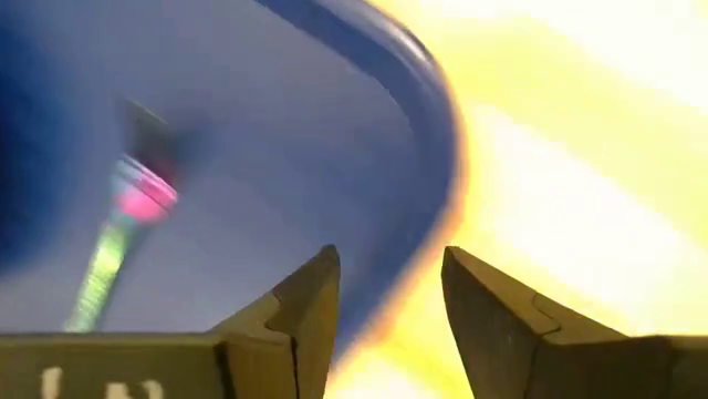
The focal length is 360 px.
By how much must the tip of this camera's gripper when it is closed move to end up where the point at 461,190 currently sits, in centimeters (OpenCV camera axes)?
(3.6, -2.3, 4.8)

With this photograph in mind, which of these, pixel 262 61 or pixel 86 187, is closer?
pixel 262 61

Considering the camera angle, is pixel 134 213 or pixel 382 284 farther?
pixel 134 213

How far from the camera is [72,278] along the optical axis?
0.743ft

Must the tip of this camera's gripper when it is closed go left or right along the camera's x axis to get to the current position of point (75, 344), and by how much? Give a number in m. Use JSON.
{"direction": "left", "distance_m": 0.038}

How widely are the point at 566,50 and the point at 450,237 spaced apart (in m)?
0.088

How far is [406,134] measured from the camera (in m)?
0.158

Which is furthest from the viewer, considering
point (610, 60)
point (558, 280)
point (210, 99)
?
point (210, 99)

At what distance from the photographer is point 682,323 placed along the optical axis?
5.79 inches

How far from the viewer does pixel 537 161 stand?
0.148 m

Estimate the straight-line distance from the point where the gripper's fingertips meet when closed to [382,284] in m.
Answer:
0.070

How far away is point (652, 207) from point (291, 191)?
15.5 cm

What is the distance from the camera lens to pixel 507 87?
145mm

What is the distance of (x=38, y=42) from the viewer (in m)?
0.196

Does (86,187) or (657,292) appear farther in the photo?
(86,187)

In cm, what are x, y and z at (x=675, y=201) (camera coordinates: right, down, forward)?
(12.5, 0.0, 13.9)

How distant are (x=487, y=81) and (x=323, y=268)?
10.8cm

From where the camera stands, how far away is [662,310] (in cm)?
14.8

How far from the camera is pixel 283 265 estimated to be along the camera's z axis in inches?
7.35

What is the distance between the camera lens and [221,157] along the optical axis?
183mm

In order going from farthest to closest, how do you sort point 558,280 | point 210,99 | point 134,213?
point 134,213
point 210,99
point 558,280

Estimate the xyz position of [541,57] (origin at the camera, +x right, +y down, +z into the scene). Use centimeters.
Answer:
(7.3, -5.7, 14.0)

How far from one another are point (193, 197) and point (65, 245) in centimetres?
10.3

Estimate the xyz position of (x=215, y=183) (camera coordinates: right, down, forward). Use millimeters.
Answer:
(-74, -9, 187)

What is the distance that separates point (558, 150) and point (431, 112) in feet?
0.176

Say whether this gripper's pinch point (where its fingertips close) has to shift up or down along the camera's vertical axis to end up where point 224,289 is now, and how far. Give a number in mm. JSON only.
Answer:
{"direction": "down", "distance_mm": 31}

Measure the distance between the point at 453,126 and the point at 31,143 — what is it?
0.243 m
